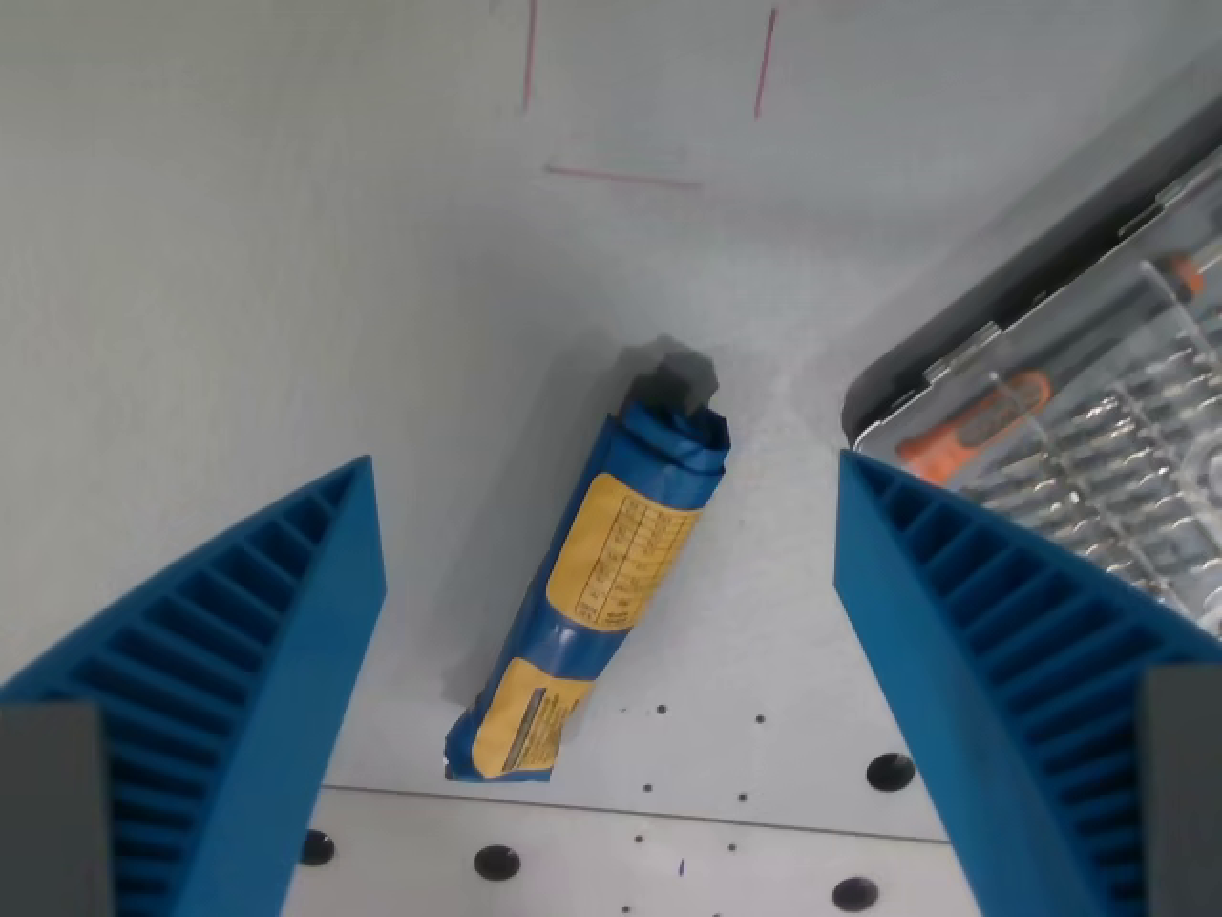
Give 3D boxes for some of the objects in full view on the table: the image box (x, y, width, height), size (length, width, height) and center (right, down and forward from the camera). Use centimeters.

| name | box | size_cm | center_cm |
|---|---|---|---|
| blue yellow tube | [445, 403, 284, 378] | [14.9, 3.7, 3.4] | [-1.1, 4.4, 37.2] |

